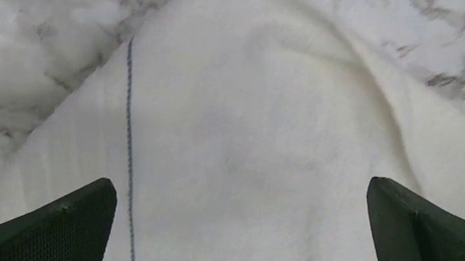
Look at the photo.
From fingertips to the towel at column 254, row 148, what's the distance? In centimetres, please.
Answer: 15.2cm.
